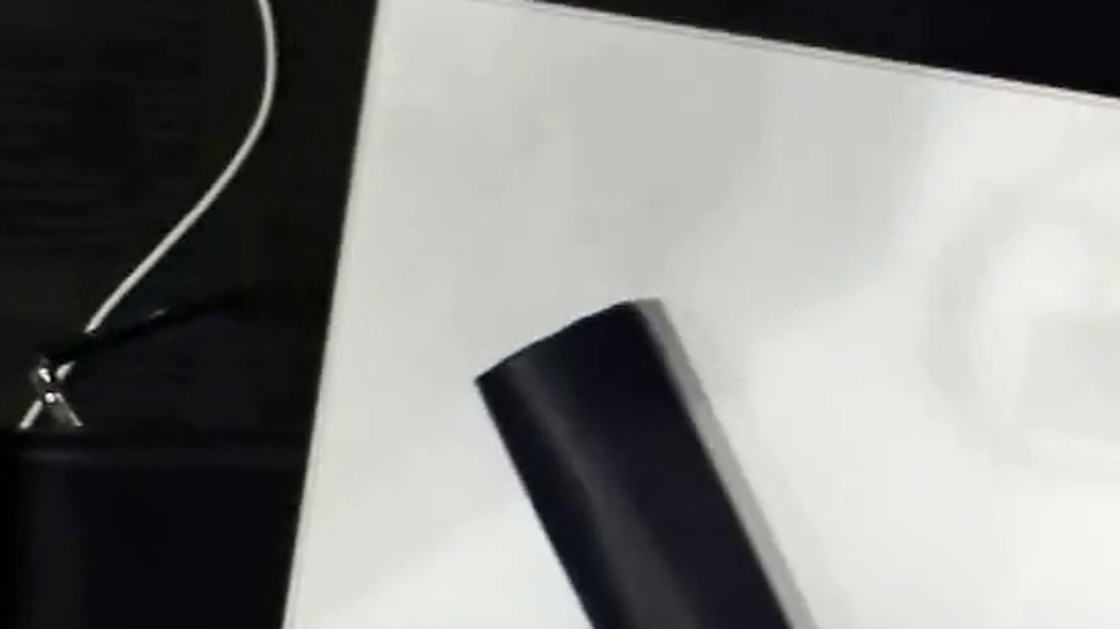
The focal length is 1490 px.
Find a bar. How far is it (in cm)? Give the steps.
Pixel: (668, 570)
Opposite edges: (583, 606), (762, 521)
Size in the image = sqrt((762 - 583)^2 + (606 - 521)^2) = 198 px
Physical size: about 6.4 cm
Depth = focal length * physical size / size in the image = 1490 * 6.4 / 198 = 48.2 cm
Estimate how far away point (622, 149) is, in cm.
49.0
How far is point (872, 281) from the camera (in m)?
0.481
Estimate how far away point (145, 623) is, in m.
0.768
